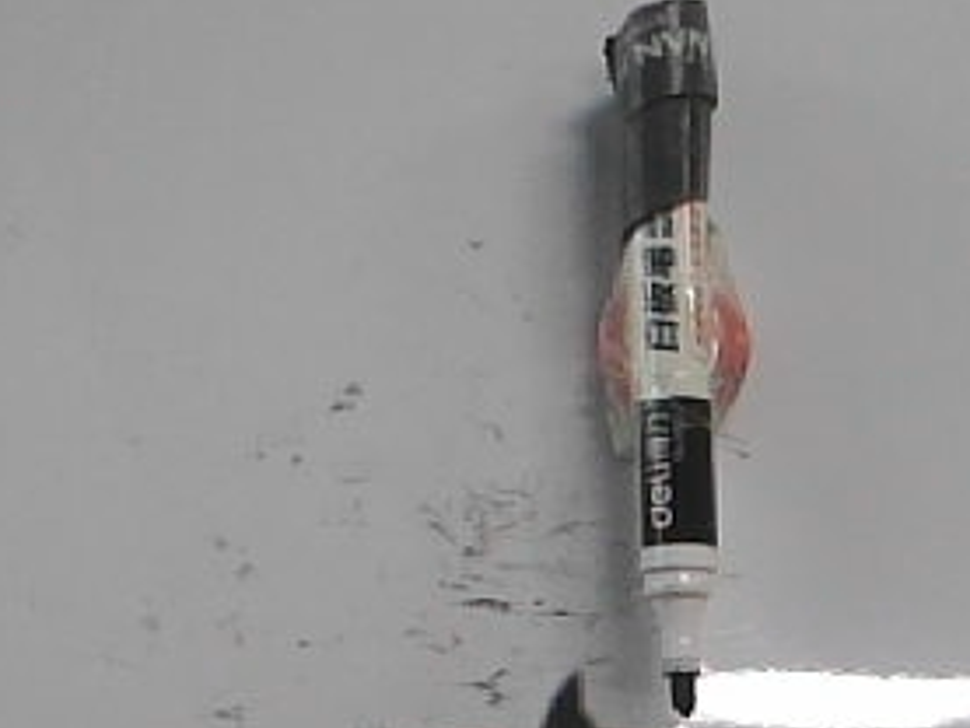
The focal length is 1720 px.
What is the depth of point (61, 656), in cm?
33.6
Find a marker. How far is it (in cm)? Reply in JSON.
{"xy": [674, 334], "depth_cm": 32.2}
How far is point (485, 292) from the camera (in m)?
0.35
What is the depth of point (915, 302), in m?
0.35
